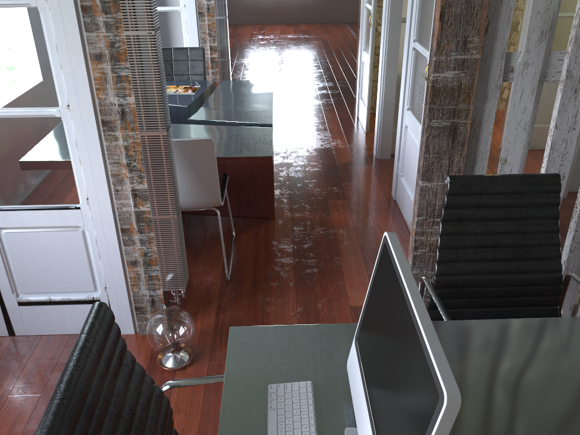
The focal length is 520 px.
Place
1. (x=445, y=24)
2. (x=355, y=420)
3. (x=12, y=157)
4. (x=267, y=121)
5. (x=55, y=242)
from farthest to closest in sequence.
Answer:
(x=267, y=121), (x=55, y=242), (x=12, y=157), (x=445, y=24), (x=355, y=420)

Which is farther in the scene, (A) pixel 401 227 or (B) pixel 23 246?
(A) pixel 401 227

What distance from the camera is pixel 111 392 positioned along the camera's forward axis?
125cm

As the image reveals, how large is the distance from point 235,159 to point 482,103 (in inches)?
56.6

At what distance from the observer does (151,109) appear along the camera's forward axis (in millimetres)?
2087

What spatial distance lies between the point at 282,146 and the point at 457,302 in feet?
10.2

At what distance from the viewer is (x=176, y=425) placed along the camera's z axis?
2.21m

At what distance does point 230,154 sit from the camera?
9.96ft

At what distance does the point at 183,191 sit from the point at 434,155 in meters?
1.31

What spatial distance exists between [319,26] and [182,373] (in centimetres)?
954

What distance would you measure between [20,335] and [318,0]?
994 cm

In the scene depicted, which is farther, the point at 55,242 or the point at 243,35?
the point at 243,35

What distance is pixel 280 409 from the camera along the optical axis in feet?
4.43

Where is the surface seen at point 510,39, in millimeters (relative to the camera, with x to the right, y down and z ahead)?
(2306, -1856, 5376)

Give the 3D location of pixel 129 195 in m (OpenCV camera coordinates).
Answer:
(-0.70, -0.10, 2.30)

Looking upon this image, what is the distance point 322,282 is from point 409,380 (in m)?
2.12

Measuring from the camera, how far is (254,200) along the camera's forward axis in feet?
12.0

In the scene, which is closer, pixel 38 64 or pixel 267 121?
pixel 38 64

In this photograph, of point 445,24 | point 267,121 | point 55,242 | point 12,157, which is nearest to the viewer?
point 445,24

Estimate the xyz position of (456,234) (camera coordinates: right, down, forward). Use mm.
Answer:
(620, 61, 1952)

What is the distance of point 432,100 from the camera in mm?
2029

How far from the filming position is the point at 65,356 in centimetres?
256

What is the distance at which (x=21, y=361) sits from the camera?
2537mm
